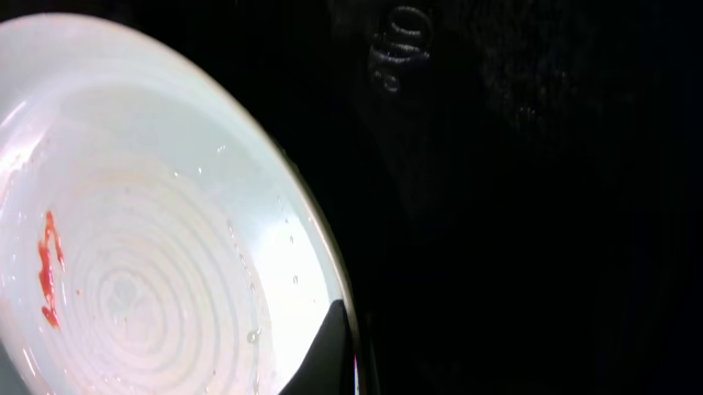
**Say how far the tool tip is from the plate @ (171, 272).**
6.1 cm

